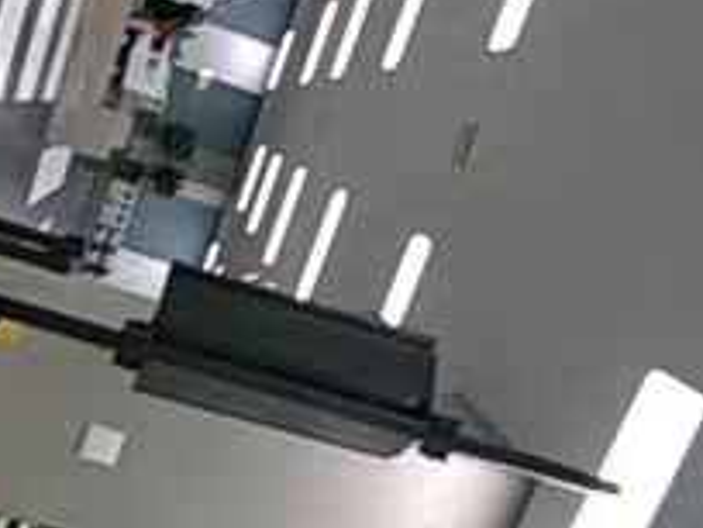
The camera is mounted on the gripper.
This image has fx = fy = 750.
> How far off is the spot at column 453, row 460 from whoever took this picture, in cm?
268.2
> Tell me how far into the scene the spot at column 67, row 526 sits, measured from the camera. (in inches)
93.2
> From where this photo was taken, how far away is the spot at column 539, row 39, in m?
3.967
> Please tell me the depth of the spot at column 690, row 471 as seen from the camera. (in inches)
85.5
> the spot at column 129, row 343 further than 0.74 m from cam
yes
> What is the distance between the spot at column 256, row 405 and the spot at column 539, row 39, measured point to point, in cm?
288.7
